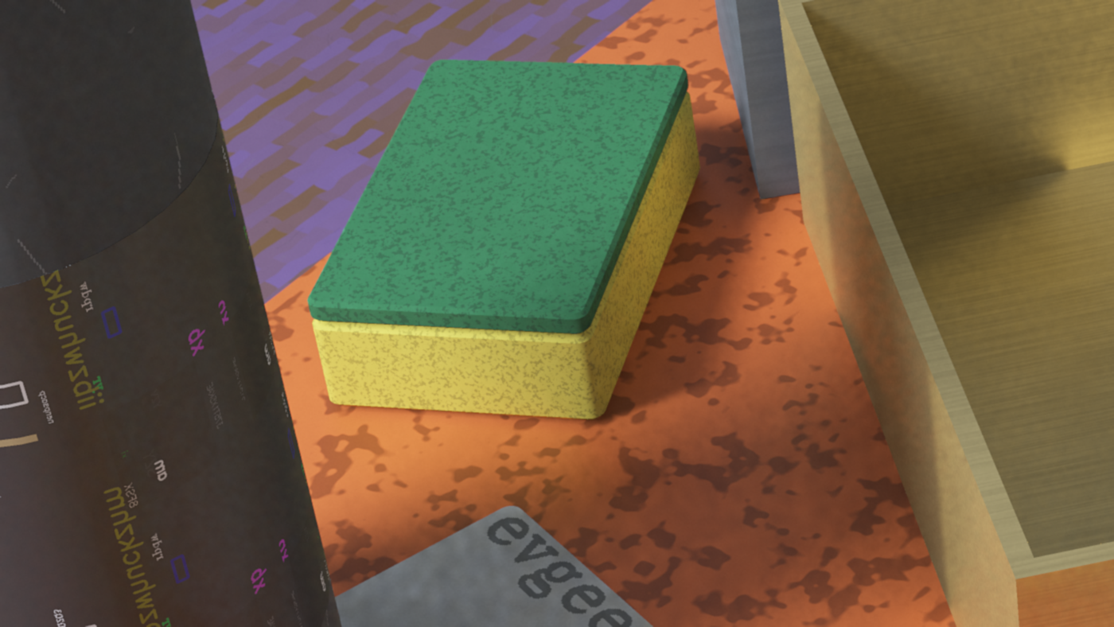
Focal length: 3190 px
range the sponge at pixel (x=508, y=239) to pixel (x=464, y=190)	26 mm
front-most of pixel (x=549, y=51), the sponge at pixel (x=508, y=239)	the sponge at pixel (x=508, y=239)
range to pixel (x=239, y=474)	608 mm
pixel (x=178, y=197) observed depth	572 mm
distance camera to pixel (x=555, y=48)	2211 mm
